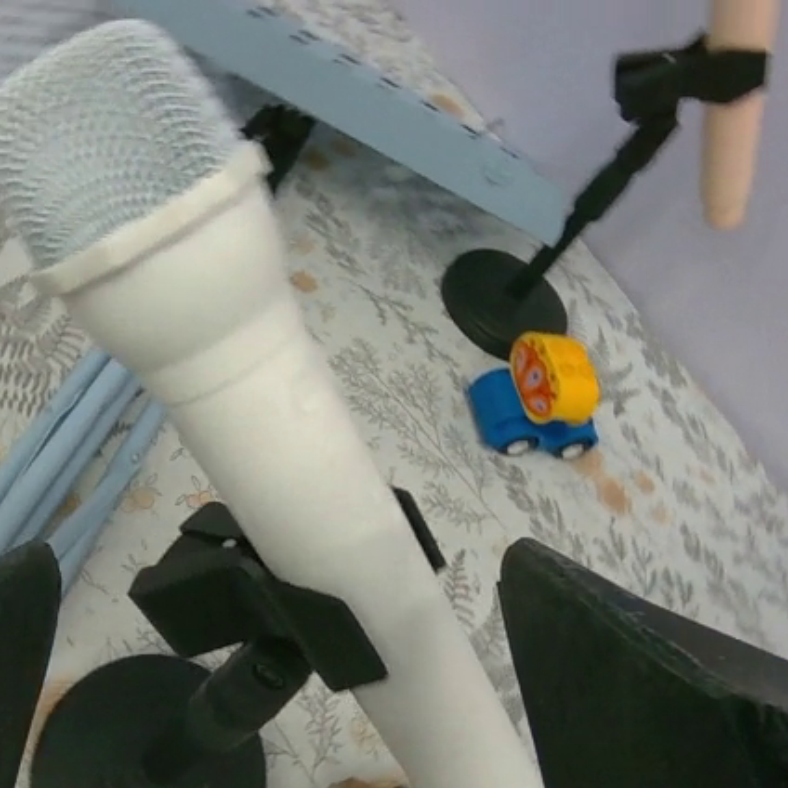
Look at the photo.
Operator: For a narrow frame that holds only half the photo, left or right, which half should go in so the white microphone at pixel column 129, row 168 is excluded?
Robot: right
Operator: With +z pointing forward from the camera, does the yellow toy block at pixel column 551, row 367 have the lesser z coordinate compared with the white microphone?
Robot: no
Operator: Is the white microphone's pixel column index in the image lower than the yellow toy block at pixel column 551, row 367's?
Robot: yes
